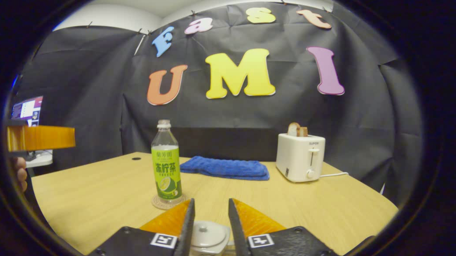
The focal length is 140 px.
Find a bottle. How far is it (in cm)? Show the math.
Pixel: (166, 161)
Edge pixels: (152, 162), (179, 160)
Apparent span = √((179 − 152)² + (162 − 160)²) = 27 px
Actual span ≈ 5.5 cm
Distance from the camera = focal length × actual span ÷ apparent span = 140 × 5.5 ÷ 27 = 28.5 cm
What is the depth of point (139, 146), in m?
0.872
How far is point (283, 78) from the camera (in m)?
0.543
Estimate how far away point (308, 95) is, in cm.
49.4
